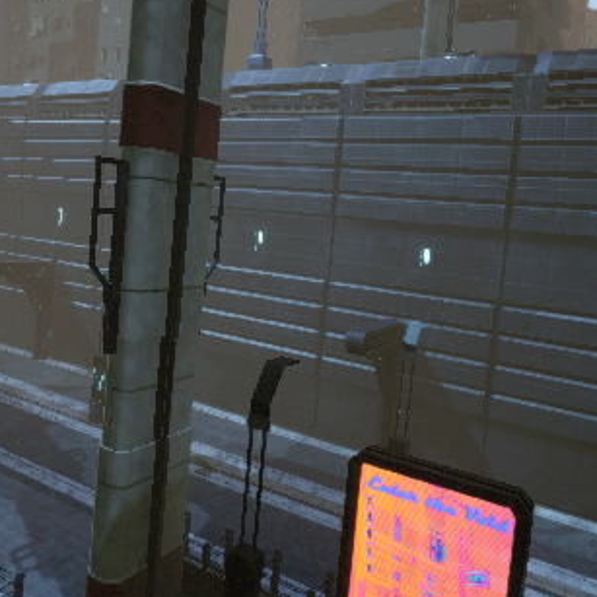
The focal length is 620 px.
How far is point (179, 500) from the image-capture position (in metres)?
12.9

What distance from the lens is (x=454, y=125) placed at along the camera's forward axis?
67.5ft

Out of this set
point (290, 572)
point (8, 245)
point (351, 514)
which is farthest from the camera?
point (8, 245)

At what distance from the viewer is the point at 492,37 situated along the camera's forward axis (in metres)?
30.8

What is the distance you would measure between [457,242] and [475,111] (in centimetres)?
443

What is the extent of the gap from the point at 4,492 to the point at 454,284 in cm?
1501

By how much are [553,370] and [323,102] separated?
39.7ft

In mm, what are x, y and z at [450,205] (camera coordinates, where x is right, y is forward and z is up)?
(4898, 20845, 3161)

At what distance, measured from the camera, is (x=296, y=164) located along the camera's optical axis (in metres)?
23.4

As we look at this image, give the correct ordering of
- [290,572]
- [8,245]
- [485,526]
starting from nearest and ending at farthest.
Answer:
[290,572] < [485,526] < [8,245]

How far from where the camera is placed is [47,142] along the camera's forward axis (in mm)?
29840

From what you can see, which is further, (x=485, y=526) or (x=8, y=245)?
(x=8, y=245)

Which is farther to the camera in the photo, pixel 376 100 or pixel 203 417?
pixel 203 417

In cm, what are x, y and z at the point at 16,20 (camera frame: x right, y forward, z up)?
(-2504, 5128, 2473)

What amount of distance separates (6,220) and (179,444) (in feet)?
80.9

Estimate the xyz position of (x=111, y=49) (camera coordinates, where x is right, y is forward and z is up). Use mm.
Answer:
(-14685, 46174, 19587)

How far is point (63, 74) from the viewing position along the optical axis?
167ft

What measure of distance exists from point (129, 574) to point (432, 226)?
14.4 meters

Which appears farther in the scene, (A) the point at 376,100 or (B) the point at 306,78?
(B) the point at 306,78

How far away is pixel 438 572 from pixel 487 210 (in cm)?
1070

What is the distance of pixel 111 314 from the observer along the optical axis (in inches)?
423

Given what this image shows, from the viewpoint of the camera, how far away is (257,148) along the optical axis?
24.1 metres

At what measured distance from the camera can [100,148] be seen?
1108 inches
